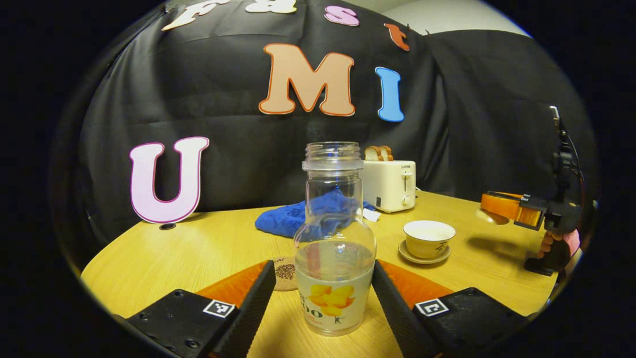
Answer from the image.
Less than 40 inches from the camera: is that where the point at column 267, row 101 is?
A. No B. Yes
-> B.
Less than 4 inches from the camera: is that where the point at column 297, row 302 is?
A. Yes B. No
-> B.
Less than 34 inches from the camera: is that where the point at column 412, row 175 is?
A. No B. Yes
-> B.
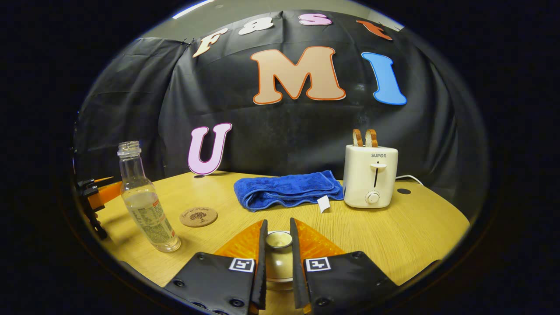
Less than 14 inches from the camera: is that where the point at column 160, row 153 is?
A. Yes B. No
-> B.
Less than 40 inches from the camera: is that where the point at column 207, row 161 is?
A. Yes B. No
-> A.
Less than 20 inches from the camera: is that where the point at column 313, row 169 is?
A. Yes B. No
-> B.
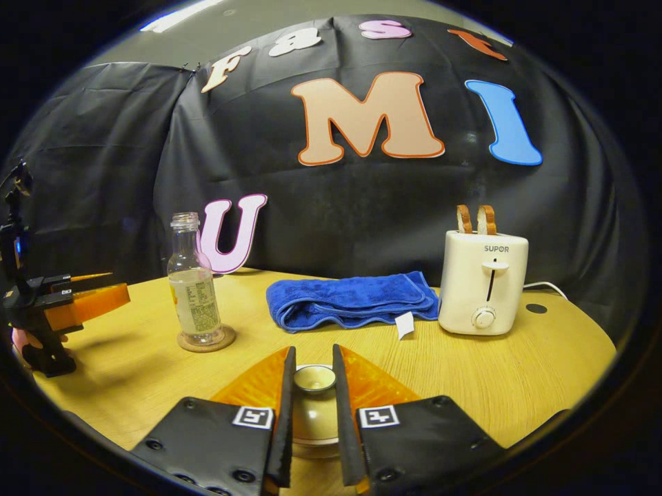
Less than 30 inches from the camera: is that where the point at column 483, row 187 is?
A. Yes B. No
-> A.
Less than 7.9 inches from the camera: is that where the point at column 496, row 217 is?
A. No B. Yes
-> A.
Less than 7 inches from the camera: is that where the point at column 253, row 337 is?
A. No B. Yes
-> A.
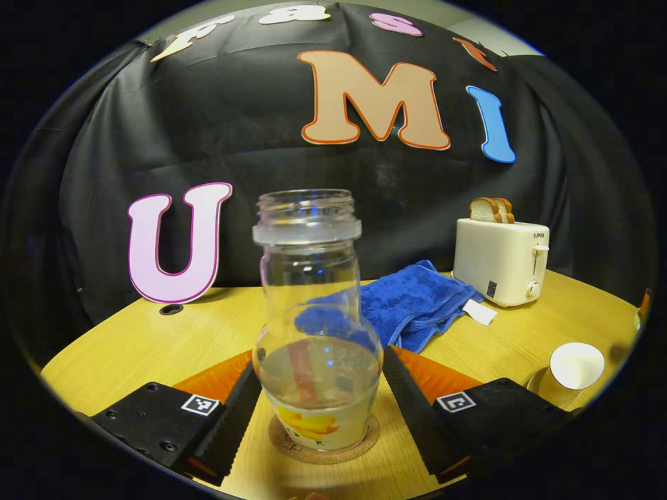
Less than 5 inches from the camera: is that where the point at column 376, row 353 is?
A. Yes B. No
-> A.
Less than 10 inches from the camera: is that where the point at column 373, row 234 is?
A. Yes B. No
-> B.
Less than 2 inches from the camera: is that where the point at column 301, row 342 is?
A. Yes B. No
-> B.
